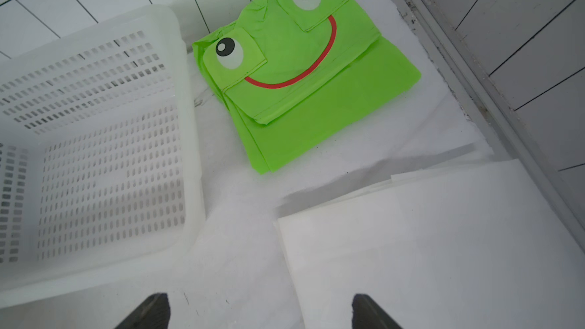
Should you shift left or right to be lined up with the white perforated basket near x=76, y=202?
For the white perforated basket near x=76, y=202, it's left.
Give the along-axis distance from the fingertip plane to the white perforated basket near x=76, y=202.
It's 0.222m.
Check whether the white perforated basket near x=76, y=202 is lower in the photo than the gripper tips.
No.
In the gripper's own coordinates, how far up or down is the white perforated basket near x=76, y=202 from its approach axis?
Shift 0.090m down.
